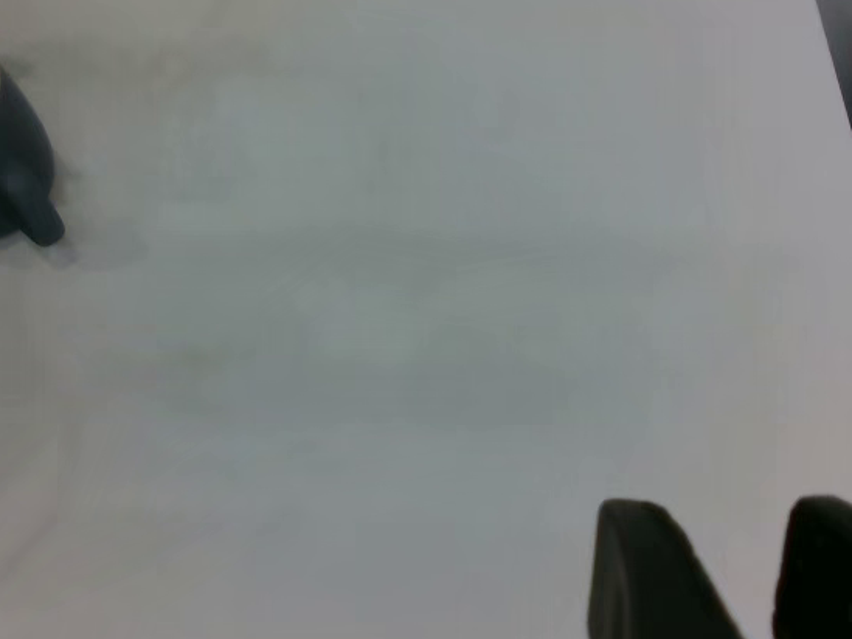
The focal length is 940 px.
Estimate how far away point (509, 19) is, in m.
0.649
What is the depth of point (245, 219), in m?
0.566
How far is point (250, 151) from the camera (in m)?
0.591
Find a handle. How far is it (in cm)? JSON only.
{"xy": [16, 183], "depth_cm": 51.2}
